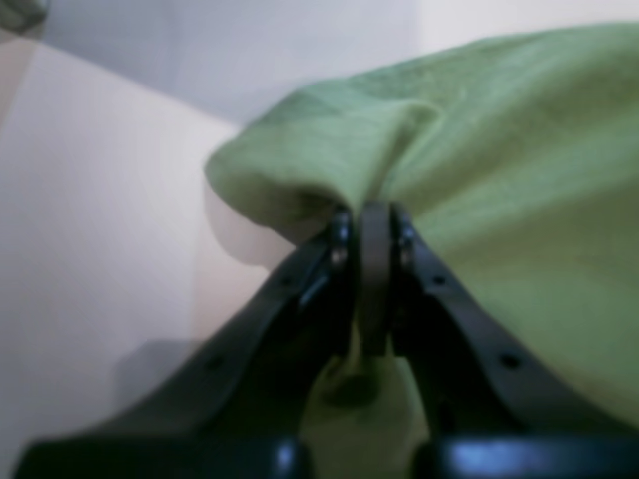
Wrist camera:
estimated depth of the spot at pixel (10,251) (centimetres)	18.3
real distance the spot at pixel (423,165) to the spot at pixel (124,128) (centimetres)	14.0
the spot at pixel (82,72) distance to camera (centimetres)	18.6
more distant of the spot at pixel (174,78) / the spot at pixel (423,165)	spot at pixel (174,78)
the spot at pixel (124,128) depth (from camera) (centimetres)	18.2
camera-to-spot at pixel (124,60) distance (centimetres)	18.5
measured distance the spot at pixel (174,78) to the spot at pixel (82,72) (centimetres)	4.3
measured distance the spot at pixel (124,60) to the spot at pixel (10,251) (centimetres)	10.2
